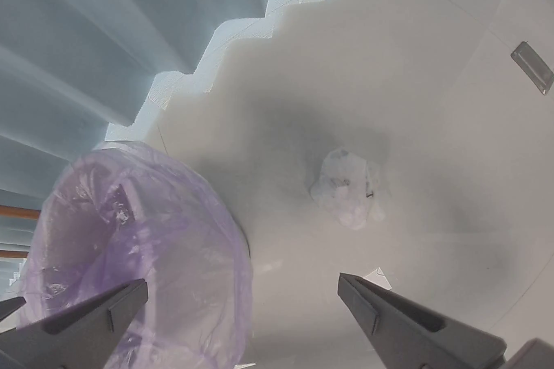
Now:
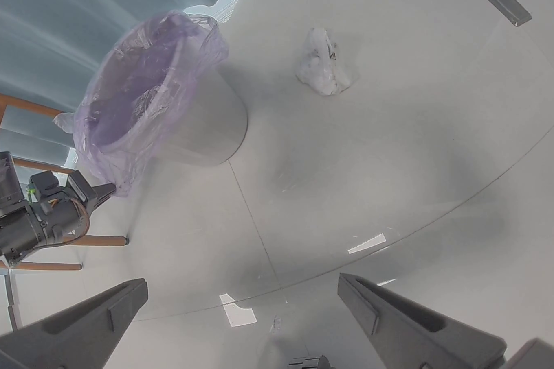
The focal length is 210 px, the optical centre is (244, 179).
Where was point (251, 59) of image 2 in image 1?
[247, 161]
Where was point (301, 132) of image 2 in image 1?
[321, 275]
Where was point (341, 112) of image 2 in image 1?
[371, 250]
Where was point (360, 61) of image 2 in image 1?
[392, 174]
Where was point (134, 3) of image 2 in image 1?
[91, 80]
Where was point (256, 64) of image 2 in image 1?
[255, 171]
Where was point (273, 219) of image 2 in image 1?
[290, 368]
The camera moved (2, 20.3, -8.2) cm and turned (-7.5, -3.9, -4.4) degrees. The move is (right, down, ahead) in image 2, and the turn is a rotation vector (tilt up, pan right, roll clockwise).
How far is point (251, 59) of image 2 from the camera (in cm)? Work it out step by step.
Same point in image 1: (247, 161)
Lens distortion: too large to triangulate
Depth by eye ≈ 45.7 cm
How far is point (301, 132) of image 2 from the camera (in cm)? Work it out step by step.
Same point in image 1: (321, 275)
Lens distortion: too large to triangulate
Depth by eye ≈ 38.0 cm
